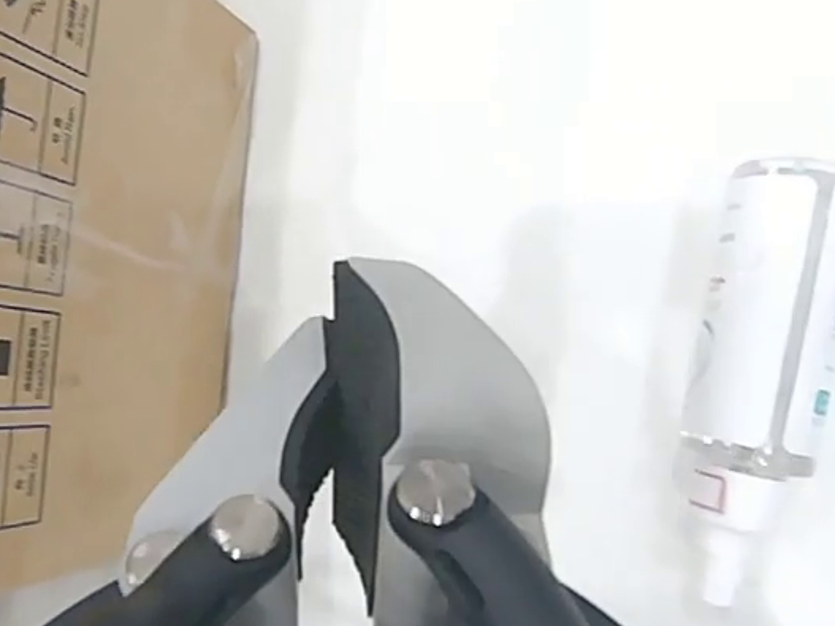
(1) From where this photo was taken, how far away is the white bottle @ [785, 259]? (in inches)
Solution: 8.9 in.
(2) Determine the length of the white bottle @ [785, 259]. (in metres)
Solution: Around 0.147 m, longest side.
